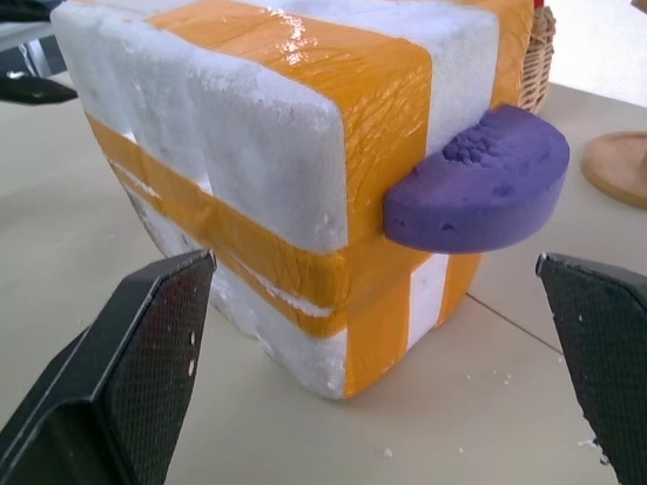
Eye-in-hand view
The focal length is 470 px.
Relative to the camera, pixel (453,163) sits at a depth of 0.185 meters.
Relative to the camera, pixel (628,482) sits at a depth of 0.072 meters.
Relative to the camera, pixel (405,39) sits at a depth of 0.166 meters.
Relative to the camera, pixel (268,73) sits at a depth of 0.151 meters.
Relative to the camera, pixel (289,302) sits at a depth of 0.214 meters.
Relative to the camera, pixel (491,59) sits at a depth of 0.193 meters.
